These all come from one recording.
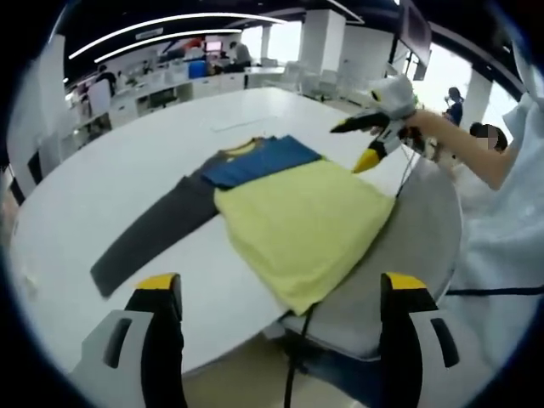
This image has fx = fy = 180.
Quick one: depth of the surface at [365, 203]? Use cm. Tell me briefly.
Roughly 39.1 centimetres from the viewpoint.
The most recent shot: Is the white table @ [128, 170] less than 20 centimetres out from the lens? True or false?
false
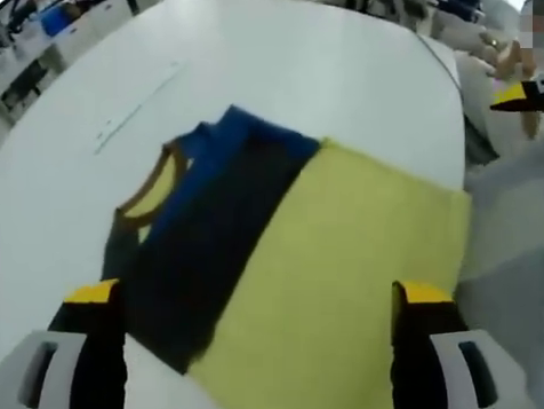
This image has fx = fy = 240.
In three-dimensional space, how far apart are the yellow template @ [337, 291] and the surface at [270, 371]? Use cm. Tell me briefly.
About 11.0 centimetres.
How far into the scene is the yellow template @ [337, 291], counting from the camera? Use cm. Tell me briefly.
Looks like 24.0 centimetres.
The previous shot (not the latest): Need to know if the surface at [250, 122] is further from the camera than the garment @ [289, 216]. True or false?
true
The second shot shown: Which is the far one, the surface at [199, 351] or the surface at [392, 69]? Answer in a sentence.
The surface at [392, 69] is deeper.
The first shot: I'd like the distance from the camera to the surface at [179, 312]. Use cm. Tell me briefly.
7.4 centimetres or so.
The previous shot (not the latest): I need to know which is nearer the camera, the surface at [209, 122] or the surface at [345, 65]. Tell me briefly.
Closer: the surface at [209, 122]
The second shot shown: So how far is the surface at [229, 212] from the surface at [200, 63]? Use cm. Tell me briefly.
Roughly 35.1 centimetres in a straight line.
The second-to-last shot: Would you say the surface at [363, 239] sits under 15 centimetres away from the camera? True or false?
false
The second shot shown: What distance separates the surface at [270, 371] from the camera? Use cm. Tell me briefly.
20.6 centimetres or so.
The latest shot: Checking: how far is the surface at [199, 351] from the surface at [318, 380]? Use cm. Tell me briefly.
Approximately 12.7 centimetres.
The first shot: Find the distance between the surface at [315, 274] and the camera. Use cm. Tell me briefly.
Roughly 26.2 centimetres from the viewpoint.
